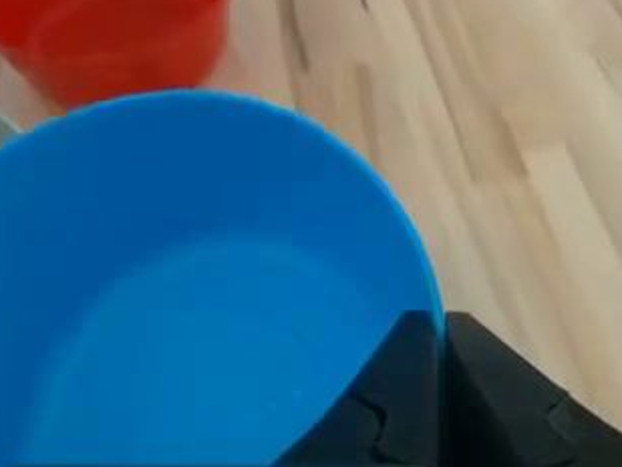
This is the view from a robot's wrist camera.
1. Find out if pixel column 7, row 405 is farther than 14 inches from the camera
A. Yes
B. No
B
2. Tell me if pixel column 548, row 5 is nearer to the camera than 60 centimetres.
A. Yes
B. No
A
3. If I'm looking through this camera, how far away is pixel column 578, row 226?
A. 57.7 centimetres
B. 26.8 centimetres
B
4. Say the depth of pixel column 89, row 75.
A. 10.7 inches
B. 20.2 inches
A
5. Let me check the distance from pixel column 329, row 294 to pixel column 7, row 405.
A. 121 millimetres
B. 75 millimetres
B
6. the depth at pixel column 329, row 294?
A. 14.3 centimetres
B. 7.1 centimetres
A
